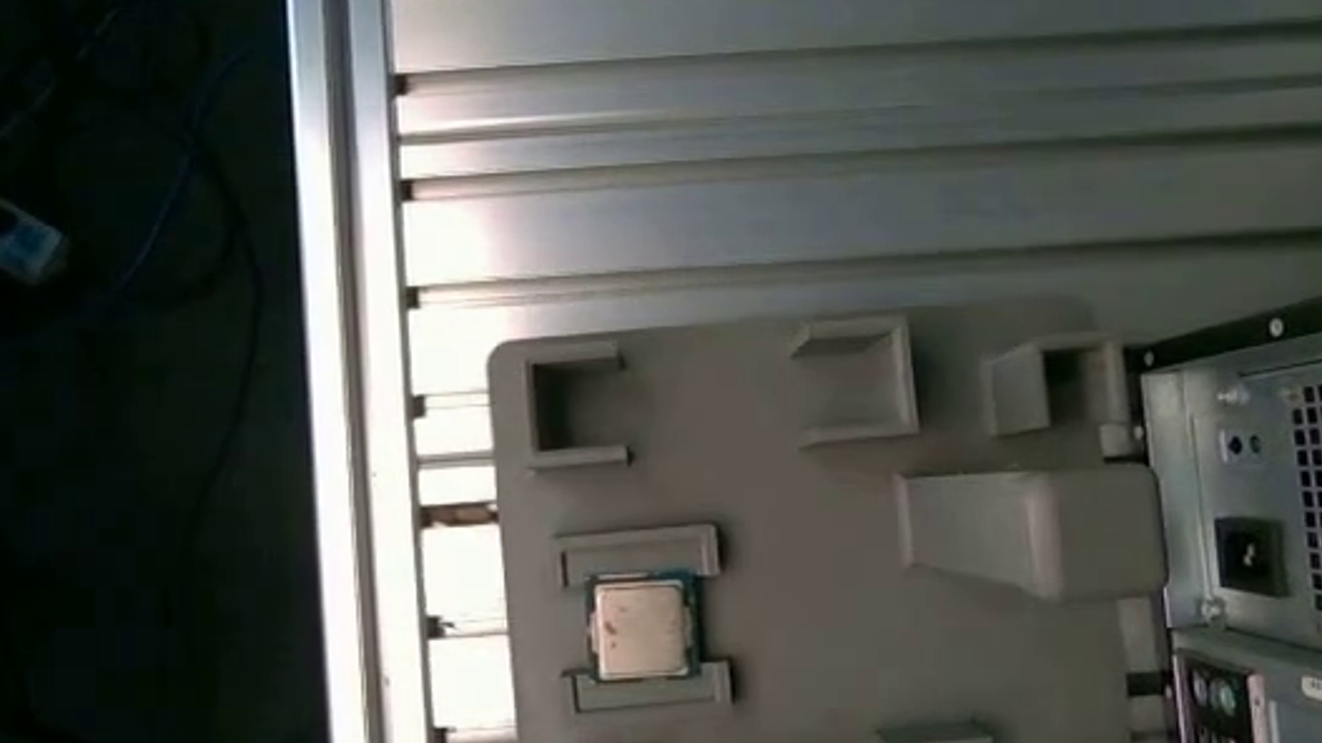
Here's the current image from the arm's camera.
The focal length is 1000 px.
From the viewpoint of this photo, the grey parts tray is 35.3 centimeters away.
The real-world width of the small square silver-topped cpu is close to 3.4 centimeters.
